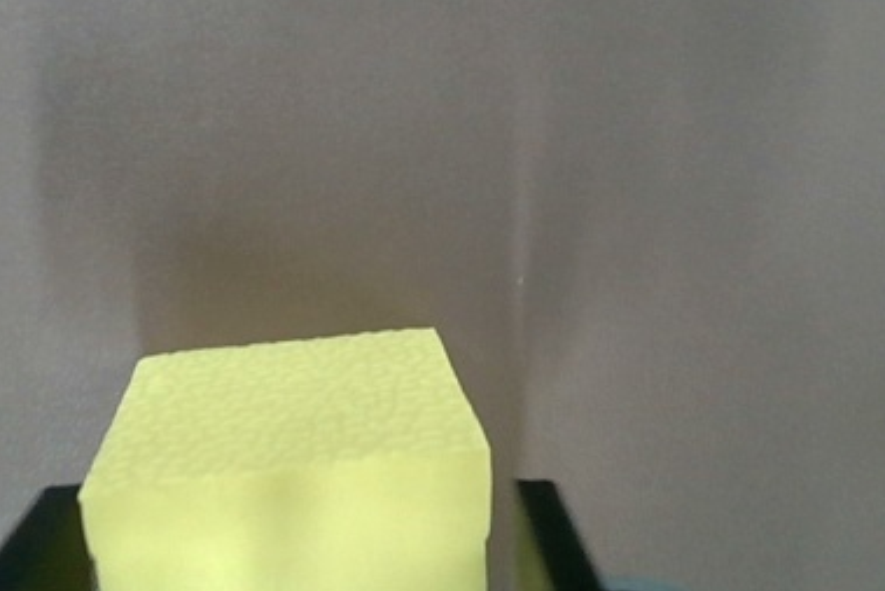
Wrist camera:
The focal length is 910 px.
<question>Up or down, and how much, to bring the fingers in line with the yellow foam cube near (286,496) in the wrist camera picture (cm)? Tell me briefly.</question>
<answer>The yellow foam cube near (286,496) is 2 cm up.</answer>
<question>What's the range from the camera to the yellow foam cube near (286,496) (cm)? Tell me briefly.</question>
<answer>Roughly 12 cm.</answer>
